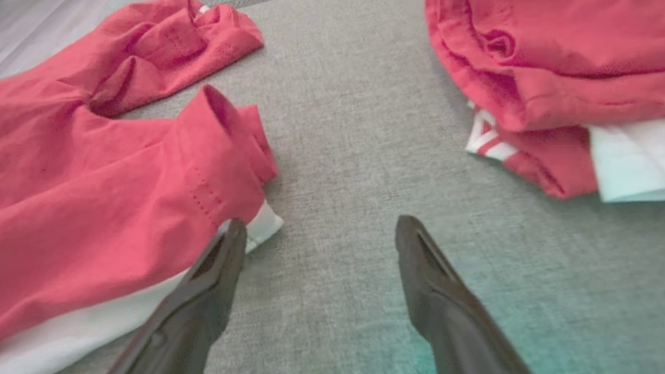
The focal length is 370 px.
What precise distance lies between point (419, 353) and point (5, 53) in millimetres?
2167

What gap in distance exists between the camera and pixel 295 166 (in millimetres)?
153

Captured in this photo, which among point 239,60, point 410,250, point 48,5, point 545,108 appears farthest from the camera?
point 48,5

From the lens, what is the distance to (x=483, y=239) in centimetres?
12.1

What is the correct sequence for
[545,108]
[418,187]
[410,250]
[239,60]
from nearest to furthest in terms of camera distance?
[410,250] → [545,108] → [418,187] → [239,60]

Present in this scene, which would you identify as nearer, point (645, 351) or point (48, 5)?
point (645, 351)

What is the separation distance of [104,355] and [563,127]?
165 mm

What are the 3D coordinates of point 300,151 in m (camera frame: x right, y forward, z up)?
(-0.014, 0.158, 0.015)

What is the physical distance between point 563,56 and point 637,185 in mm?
53

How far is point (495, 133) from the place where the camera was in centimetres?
14.2

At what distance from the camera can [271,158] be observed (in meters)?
0.15

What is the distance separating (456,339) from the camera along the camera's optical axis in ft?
0.23

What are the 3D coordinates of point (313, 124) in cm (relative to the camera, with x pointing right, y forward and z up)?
(-0.9, 16.9, 2.8)

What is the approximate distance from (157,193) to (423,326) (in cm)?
9.1

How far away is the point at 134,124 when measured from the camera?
0.16 metres

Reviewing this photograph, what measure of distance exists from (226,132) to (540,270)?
0.345ft

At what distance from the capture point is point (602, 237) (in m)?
0.12

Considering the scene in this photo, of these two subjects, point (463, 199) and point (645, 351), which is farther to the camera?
point (463, 199)

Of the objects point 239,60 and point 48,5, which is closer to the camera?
point 239,60

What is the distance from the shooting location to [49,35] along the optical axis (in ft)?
5.22

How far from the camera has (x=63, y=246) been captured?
119 mm

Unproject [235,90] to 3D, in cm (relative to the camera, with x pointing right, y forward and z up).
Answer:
(-5.3, 19.9, 5.2)

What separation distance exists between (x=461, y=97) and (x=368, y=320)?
4.28 inches
